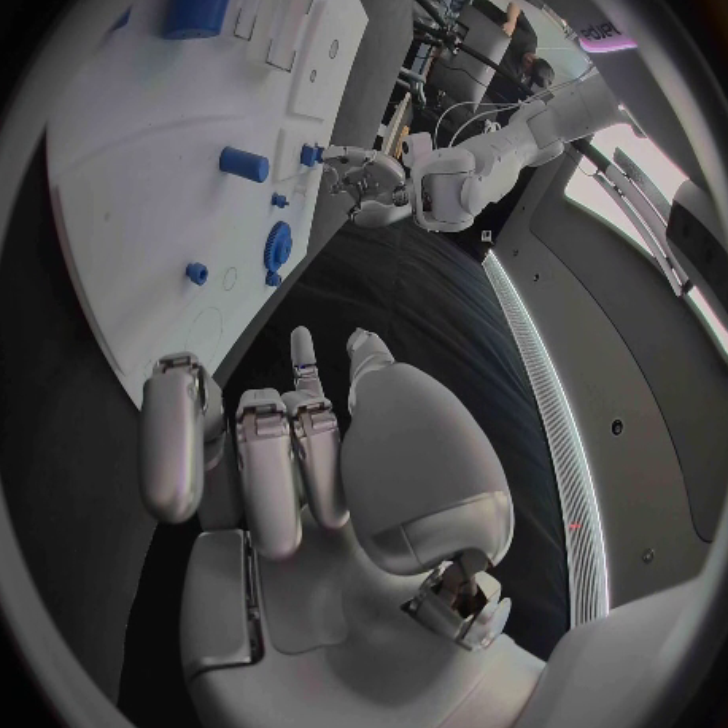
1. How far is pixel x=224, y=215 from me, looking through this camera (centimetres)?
approx. 15.3 cm
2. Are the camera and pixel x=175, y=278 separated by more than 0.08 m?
yes
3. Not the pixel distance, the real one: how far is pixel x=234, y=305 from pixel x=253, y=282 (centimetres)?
approx. 4.4 cm
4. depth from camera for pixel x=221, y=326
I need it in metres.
approx. 0.230 m
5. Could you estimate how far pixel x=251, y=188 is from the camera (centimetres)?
approx. 17.6 cm
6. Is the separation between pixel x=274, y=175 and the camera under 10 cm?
no
